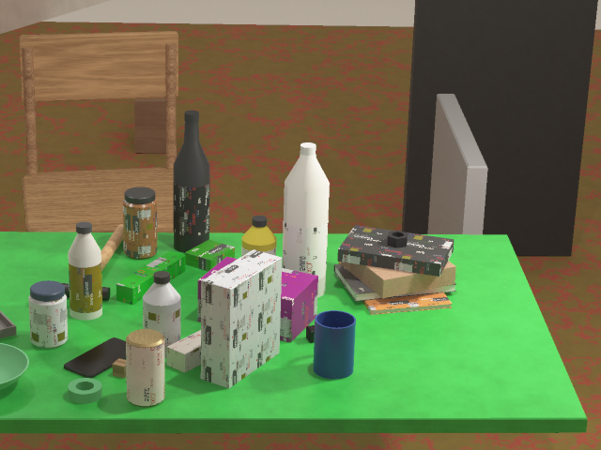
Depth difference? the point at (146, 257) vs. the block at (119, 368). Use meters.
0.48 meters
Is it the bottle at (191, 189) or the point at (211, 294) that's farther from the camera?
The bottle at (191, 189)
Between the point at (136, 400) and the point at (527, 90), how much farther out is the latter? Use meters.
2.10 meters
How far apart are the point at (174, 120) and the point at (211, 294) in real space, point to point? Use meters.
1.63 meters
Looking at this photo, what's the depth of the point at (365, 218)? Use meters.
5.28 meters
